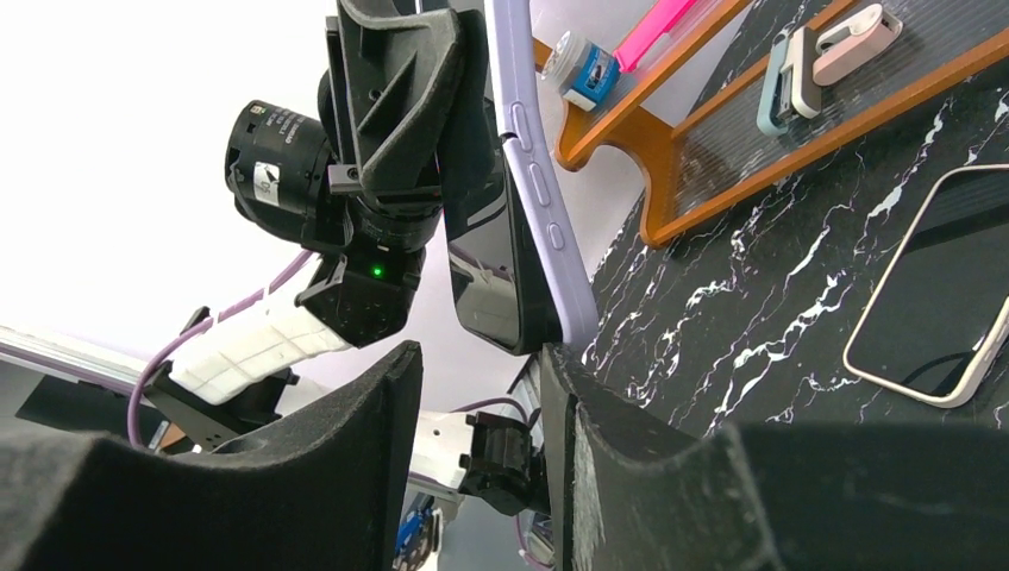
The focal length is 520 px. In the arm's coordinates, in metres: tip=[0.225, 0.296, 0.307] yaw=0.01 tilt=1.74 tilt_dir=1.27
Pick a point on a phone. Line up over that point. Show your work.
Phone: at (929, 333)
Where the gripper would land: below the image
Error right in the image ≈ 0.059 m
Error up in the image ≈ 0.133 m
Image right, in the arm's axes = (cos(yaw), sin(yaw)) = (cos(0.01), sin(0.01)) = (1.000, 0.010)
Image up, in the arm's axes = (-sin(yaw), cos(yaw)) = (-0.010, 1.000)
Move = error right * image right + error up * image up = 0.059 * (1.000, 0.010) + 0.133 * (-0.010, 1.000) = (0.058, 0.134) m
Target = tip + move = (0.225, 0.296) + (0.058, 0.134) = (0.283, 0.430) m
Length of the move = sqrt(0.058^2 + 0.134^2) = 0.146 m
Lined up before moving (within 0.02 m)? 0.146 >= 0.02, so no
